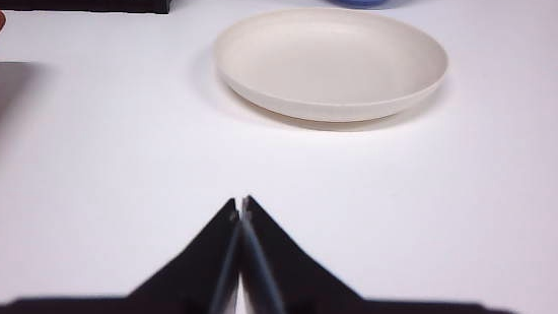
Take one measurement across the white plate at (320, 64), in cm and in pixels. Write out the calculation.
Real span ≈ 18.9 cm
Opposite edges: (217, 65), (447, 65)
Span in pixels = 447 - 217 = 230 px
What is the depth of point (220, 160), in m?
0.323
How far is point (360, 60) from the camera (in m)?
0.437
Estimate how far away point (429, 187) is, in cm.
29.8
